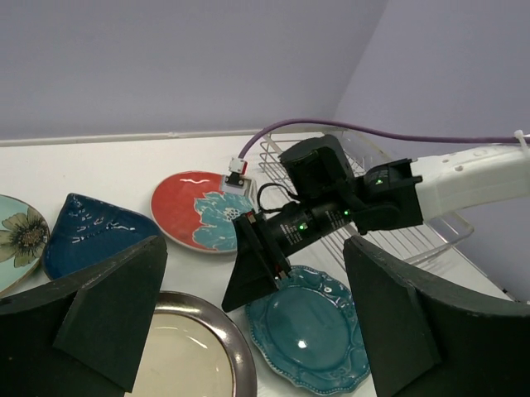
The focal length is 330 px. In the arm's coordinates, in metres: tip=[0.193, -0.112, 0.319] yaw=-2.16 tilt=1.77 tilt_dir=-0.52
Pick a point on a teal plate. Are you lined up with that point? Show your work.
Teal plate: pixel (304, 326)
Going straight down, the gripper lands: below the image
Error right in the image ~ 0.158 m
Error up in the image ~ 0.155 m
Image right, in the arm's axes = (cos(yaw), sin(yaw)) = (cos(-2.16), sin(-2.16)) = (-0.556, -0.831)
Image up, in the arm's axes = (-sin(yaw), cos(yaw)) = (0.831, -0.556)
Move = error right * image right + error up * image up = 0.158 * (-0.556, -0.831) + 0.155 * (0.831, -0.556) = (0.041, -0.217) m
Target = tip + move = (0.193, -0.112) + (0.041, -0.217) = (0.234, -0.329) m
Length of the move = sqrt(0.041**2 + (-0.217)**2) = 0.221 m
Lined up (within 0.02 m)? 0.221 >= 0.02, so no
